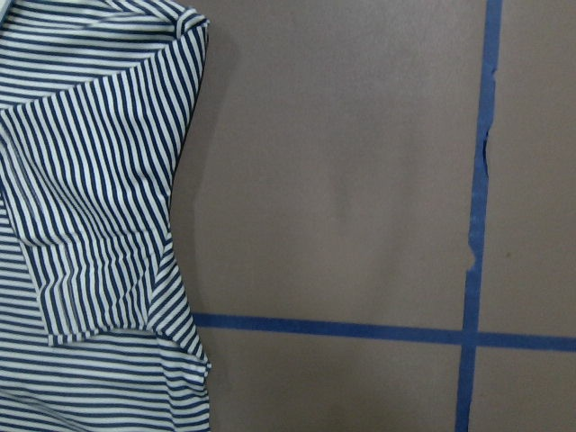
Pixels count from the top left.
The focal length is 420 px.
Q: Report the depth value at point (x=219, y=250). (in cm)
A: It's about 28.1 centimetres away.
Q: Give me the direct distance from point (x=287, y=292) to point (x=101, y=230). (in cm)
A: Close to 13.2 centimetres.
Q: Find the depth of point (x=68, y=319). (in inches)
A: Estimated at 11.0 inches.
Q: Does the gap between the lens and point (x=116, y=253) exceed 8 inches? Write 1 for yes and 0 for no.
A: 1
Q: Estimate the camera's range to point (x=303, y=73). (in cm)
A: Close to 27.5 centimetres.
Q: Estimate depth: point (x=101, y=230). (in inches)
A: 11.0 inches, roughly.
